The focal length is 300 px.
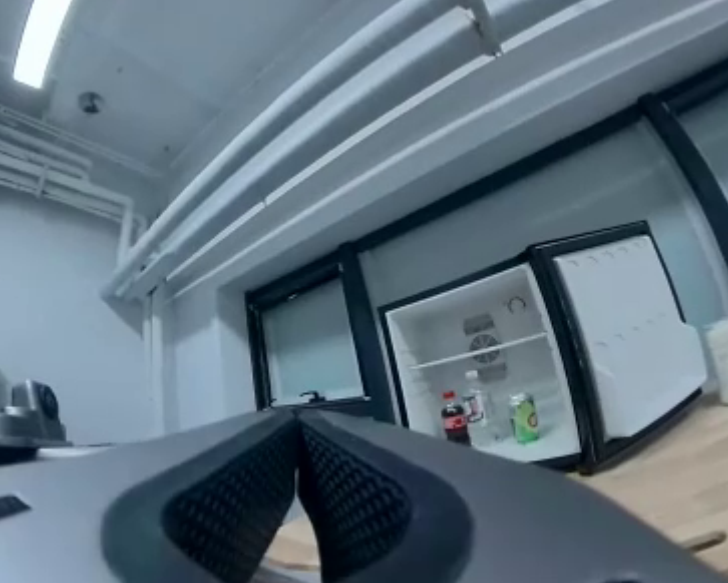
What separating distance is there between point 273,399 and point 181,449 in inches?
80.52

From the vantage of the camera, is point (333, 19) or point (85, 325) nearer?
point (333, 19)

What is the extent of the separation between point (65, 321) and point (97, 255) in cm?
66.5

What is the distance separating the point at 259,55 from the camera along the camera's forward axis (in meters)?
1.717

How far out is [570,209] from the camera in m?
1.213

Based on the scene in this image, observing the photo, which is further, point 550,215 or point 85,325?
point 85,325

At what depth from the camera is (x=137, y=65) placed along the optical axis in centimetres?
144.1

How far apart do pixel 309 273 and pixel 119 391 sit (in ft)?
5.850

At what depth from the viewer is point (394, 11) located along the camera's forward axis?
2.401 feet

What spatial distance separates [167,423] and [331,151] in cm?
217.5

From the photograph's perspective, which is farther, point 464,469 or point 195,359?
point 195,359

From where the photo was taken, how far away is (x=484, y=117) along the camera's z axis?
1.123m

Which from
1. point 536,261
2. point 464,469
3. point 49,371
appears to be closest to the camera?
point 464,469

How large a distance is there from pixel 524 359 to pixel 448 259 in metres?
0.751

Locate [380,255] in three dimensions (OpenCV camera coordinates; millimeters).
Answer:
(92, -200, 1685)

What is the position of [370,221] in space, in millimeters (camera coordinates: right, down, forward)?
(36, -359, 1534)

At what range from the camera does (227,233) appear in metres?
1.681

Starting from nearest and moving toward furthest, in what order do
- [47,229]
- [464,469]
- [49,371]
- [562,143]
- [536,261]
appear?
[464,469] → [536,261] → [562,143] → [49,371] → [47,229]

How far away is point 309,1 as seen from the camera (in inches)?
57.13

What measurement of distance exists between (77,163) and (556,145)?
10.841ft

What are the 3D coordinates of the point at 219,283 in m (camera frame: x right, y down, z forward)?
(-0.985, -0.045, 1.912)

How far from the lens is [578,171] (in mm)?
1200

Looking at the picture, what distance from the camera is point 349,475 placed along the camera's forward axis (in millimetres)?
81
